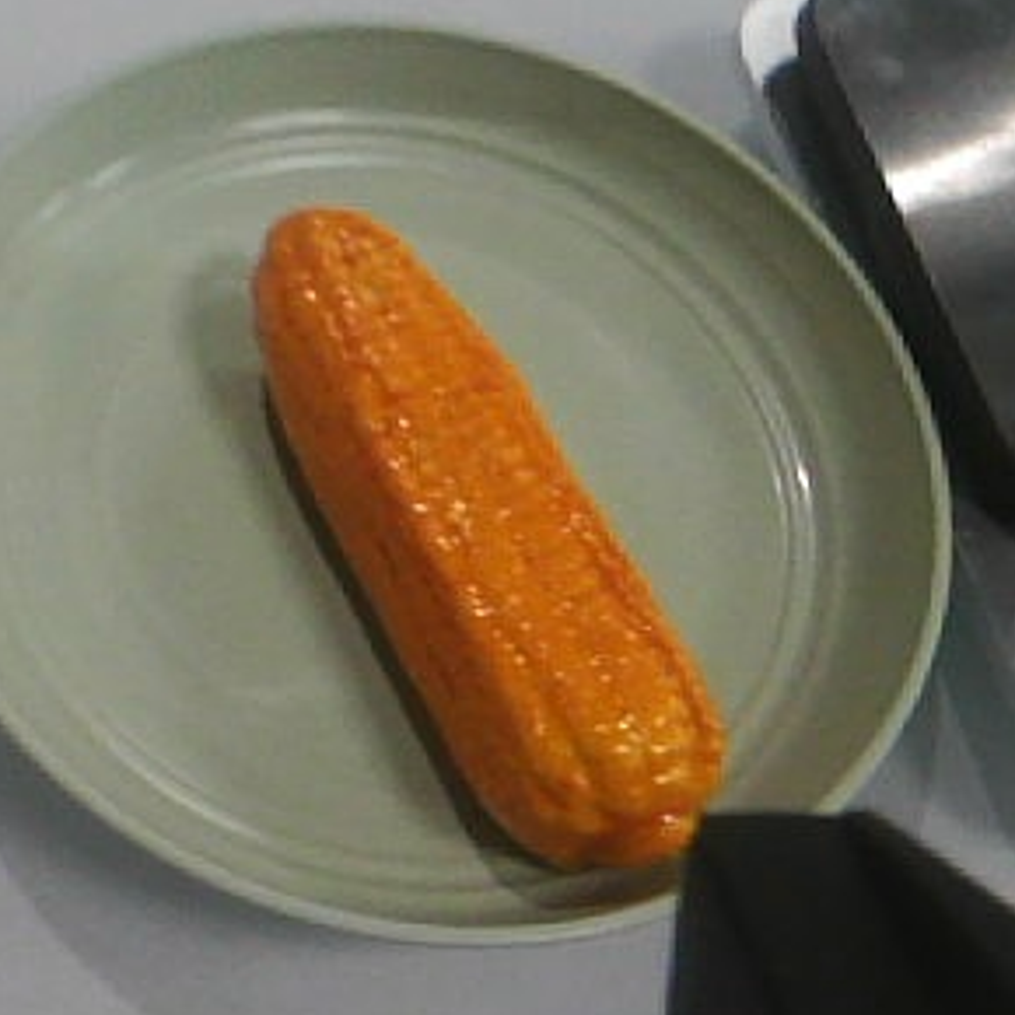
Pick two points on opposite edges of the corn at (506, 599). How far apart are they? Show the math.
Actual span ≈ 13.2 cm
Edge pixels: (304, 210), (648, 872)
Span in the image = √((648 - 304)² + (872 - 210)²) = 746 px
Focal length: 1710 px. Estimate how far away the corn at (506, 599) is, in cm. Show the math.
Depth = focal length · actual span / span in the image = 1710 · 13.2 / 746 = 30.3 cm
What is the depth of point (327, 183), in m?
0.36
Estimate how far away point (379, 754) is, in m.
0.30
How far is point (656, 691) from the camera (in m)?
0.27
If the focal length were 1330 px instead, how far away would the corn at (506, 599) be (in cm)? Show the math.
Depth = focal length · actual span / span in the image = 1330 · 13.2 / 746 = 23.5 cm
